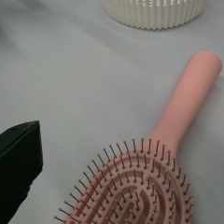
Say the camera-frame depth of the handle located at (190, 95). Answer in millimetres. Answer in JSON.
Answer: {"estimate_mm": 152}
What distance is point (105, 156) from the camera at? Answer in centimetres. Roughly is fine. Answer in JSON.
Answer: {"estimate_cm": 16}
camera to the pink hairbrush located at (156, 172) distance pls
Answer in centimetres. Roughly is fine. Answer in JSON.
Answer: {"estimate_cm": 13}
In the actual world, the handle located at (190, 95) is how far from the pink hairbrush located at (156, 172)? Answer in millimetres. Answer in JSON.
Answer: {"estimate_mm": 64}
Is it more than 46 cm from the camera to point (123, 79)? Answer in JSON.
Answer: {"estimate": false}
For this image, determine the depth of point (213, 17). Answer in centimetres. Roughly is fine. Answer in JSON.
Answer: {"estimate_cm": 25}
